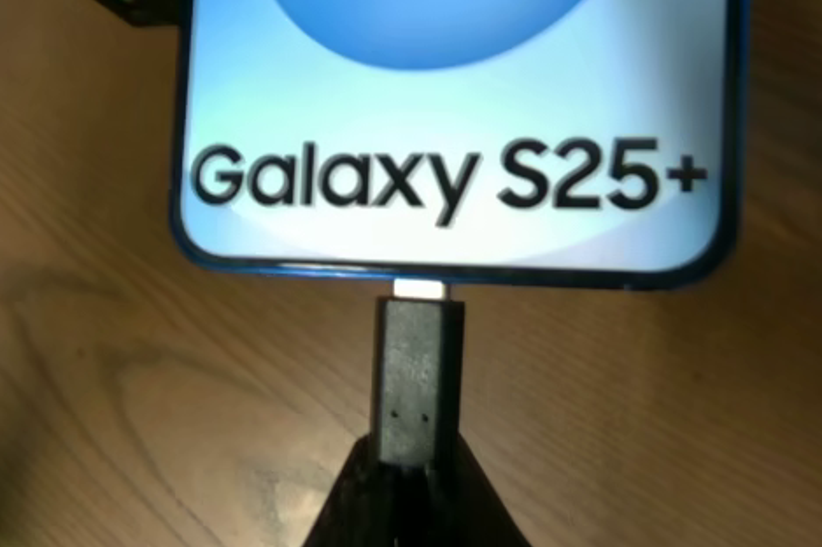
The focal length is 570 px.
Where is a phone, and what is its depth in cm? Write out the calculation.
Pixel: (460, 123)
Opposite edges: (178, 111), (740, 128)
Span in the image = sqrt((740 - 178)^2 + (128 - 111)^2) = 562 px
True span: about 7.2 cm
Distance from the camera = focal length * true span / span in the image = 570 * 7.2 / 562 = 7.3 cm
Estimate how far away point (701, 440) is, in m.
0.24
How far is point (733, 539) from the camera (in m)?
0.23
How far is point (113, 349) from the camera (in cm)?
31.7
